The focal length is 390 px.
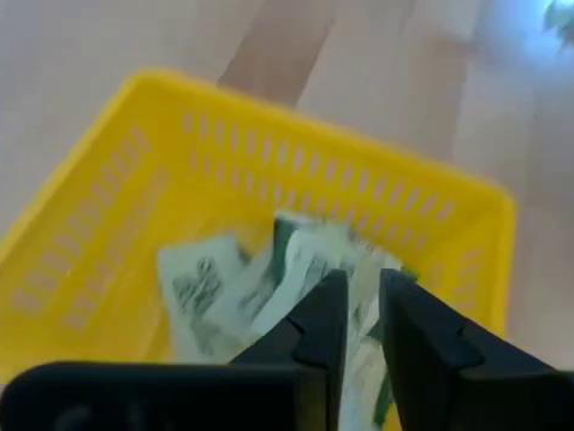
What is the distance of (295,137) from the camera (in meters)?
0.151

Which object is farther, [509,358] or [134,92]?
[134,92]

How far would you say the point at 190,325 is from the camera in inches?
6.14

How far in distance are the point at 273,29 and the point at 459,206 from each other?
0.570 ft

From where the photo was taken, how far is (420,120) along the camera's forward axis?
0.225 m

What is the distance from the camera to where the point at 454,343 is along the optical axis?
63 millimetres

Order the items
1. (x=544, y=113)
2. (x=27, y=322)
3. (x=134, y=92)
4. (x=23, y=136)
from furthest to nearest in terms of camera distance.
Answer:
1. (x=544, y=113)
2. (x=23, y=136)
3. (x=134, y=92)
4. (x=27, y=322)

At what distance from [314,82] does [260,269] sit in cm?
12.5

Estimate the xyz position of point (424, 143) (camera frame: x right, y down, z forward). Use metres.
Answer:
(0.079, -0.041, 0.218)

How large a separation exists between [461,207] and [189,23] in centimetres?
20.3

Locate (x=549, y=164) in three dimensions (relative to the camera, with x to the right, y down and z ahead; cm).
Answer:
(15.3, -3.0, 21.6)

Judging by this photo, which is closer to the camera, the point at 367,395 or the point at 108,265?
the point at 367,395

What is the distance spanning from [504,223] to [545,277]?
3.08 inches

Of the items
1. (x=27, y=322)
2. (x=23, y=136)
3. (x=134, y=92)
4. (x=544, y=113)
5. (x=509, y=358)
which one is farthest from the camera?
(x=544, y=113)

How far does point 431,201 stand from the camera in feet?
0.501

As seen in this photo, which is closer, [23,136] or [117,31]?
[23,136]

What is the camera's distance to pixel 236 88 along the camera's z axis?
0.228m

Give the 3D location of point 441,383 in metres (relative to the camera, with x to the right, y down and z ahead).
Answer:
(0.025, 0.028, 0.062)

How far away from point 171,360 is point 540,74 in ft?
0.919

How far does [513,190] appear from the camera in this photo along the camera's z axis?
0.206m

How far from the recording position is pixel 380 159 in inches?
5.73

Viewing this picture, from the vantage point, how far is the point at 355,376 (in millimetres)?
134

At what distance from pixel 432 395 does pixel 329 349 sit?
21 mm
